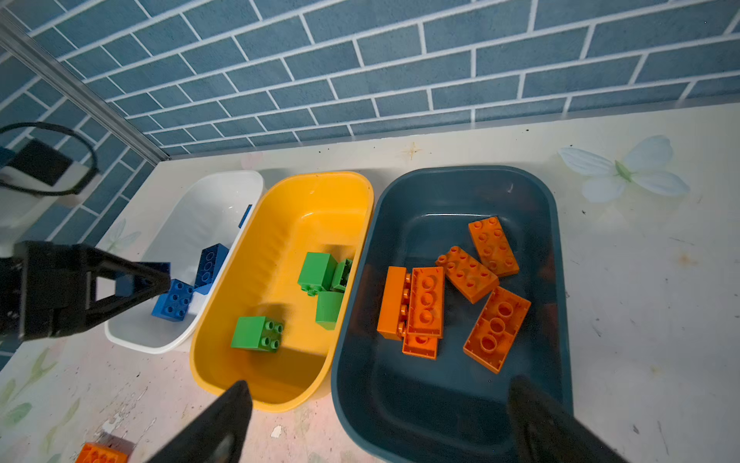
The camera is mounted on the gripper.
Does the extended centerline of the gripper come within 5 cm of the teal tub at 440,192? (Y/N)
N
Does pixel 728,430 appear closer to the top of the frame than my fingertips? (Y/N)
N
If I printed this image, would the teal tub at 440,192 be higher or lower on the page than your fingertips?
higher
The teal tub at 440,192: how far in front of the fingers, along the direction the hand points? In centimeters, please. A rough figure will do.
23 cm
